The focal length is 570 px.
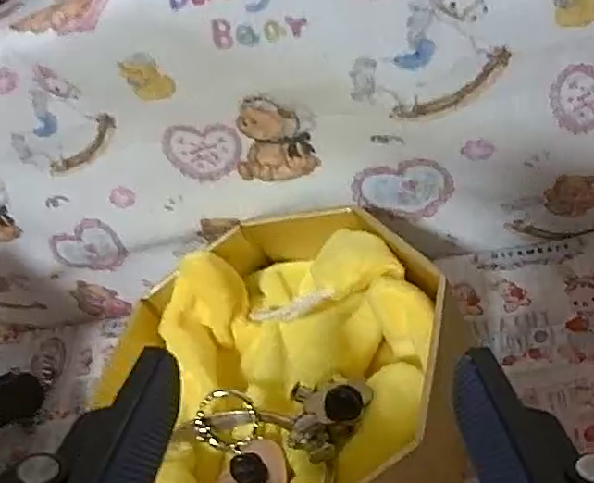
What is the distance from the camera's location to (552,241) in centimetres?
20.5

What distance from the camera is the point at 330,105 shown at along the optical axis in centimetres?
16.9

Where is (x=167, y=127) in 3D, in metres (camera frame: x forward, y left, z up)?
(0.188, 0.044, 0.039)

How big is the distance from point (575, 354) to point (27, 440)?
9.28 inches

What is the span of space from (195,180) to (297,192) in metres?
0.037

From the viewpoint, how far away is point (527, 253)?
0.671 feet

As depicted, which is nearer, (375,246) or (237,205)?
(375,246)

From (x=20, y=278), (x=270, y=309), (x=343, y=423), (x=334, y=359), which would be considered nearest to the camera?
(x=343, y=423)

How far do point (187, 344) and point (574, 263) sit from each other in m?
0.146

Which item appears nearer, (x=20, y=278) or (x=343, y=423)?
(x=343, y=423)

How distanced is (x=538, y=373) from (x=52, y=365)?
223 mm

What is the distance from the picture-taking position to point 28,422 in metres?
0.243

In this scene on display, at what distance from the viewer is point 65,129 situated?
190 mm

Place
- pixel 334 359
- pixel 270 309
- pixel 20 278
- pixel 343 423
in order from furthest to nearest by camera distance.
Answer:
pixel 20 278, pixel 270 309, pixel 334 359, pixel 343 423

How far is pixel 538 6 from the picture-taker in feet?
0.442

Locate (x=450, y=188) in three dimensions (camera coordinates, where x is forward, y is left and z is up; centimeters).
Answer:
(19.2, -5.3, 1.8)

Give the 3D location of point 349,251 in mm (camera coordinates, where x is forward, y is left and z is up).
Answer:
(181, -17, -3)

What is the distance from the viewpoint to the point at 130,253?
0.759 ft

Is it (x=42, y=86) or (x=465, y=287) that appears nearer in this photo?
(x=42, y=86)

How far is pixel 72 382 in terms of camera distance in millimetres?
249

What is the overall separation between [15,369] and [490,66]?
0.887ft

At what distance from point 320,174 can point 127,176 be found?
0.072m

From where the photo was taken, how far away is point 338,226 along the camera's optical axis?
0.199 m
